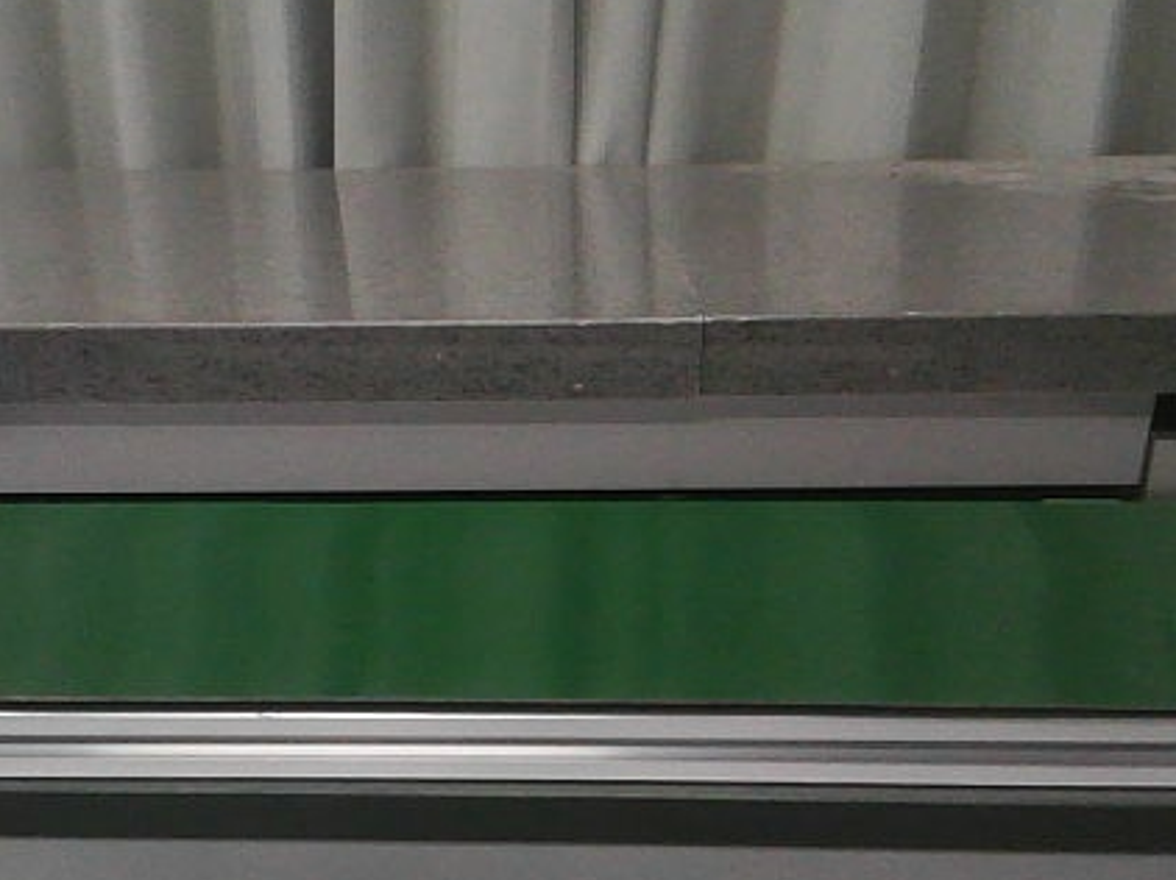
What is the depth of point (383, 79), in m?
1.217
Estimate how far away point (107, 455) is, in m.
0.695
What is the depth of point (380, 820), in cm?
43.3
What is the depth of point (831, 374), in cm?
64.6
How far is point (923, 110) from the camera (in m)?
1.227
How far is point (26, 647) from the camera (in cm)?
38.8
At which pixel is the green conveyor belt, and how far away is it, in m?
(829, 605), 0.405 m
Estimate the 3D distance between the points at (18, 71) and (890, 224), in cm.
80.6
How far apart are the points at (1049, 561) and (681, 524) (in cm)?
11.7
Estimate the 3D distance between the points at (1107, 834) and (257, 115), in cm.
105.9
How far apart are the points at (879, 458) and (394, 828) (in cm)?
36.7
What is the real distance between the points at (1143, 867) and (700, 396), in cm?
33.8
